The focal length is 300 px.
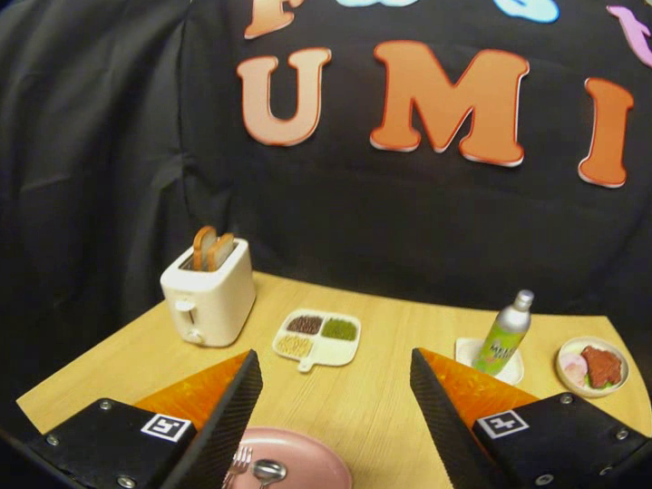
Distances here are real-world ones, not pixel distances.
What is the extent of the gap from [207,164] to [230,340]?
0.64 meters

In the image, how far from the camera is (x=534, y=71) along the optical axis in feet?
1.38

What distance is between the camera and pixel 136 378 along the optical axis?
0.42 m

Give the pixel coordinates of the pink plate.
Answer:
[316,484]

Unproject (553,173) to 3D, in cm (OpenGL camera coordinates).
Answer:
(51.7, 18.0, -51.3)

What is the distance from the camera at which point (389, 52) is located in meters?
0.53

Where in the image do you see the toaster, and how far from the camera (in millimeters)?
(209,294), 471 millimeters

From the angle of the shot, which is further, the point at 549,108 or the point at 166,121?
the point at 166,121

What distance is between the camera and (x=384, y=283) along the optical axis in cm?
80.8

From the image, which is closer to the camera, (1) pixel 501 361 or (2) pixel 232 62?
(1) pixel 501 361

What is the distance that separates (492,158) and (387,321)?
487mm

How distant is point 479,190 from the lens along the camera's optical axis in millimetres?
607

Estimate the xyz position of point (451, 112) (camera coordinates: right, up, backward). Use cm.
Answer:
(27.4, 33.0, -55.2)

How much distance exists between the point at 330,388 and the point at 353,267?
43.3 cm

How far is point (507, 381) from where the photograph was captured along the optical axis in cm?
41.2

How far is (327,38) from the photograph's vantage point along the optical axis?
569 mm

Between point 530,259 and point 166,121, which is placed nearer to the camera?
point 530,259

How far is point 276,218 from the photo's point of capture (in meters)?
0.86

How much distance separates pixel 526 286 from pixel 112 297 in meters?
1.27
